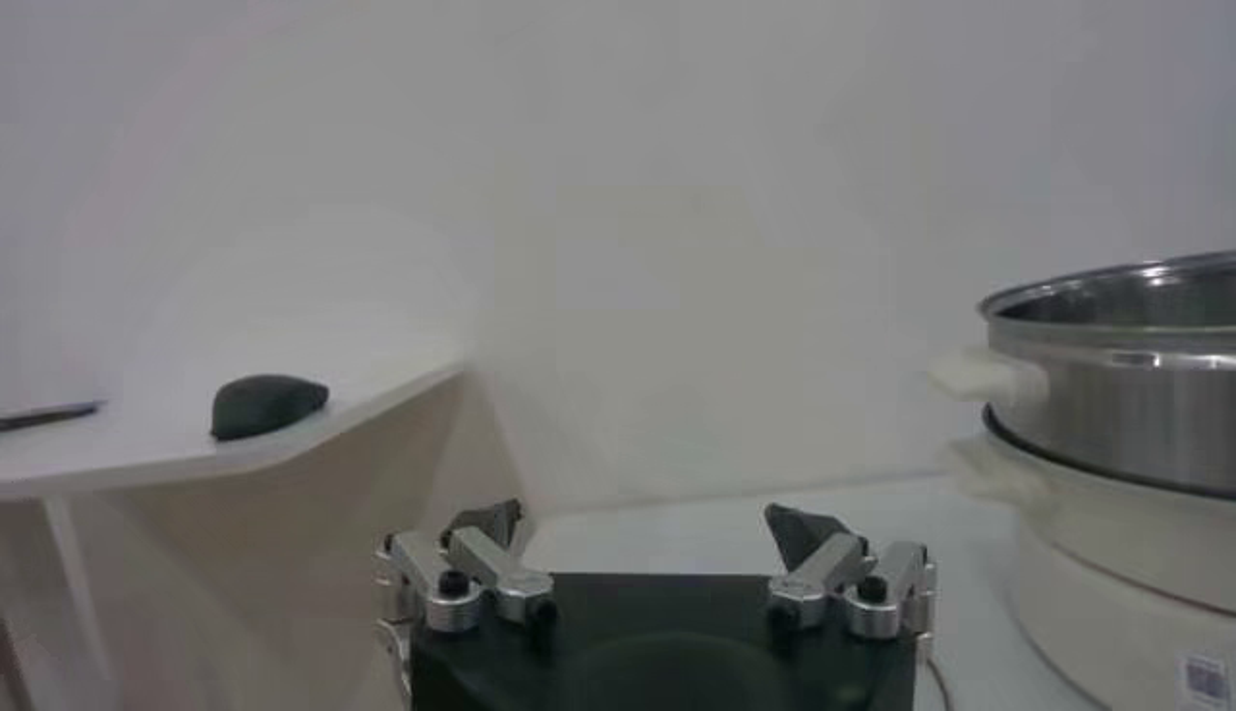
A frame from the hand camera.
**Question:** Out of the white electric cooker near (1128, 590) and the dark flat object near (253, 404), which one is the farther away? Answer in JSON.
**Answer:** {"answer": "dark flat object"}

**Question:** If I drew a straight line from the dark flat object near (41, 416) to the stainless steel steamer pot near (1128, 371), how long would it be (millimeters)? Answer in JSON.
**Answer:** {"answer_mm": 1163}

